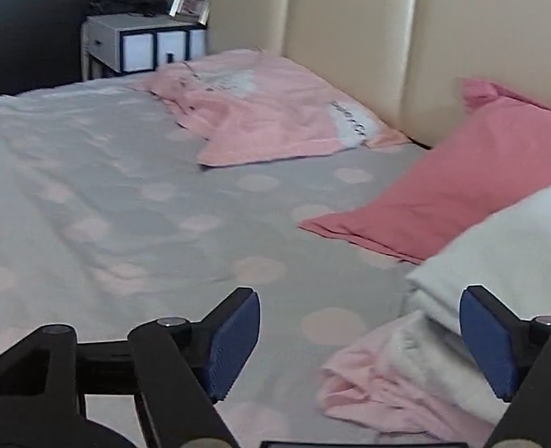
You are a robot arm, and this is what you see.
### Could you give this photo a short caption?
Crumpled fabrics lie on a bed in front of a robot gripper.

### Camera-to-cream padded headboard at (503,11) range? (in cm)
86.2 centimeters.

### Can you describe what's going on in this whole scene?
A gray bed sheet with pale pink dots covers a bed that stands against a cream padded headboard. Pink, coral and white fabrics are scattered along the far and right sides, and a white piece of furniture with dark edges stands beyond the bed. Black gripper parts with dark blue pads reach in from the bottom of the view.

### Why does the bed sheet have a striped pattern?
It isn't striped; it has pale round dots.

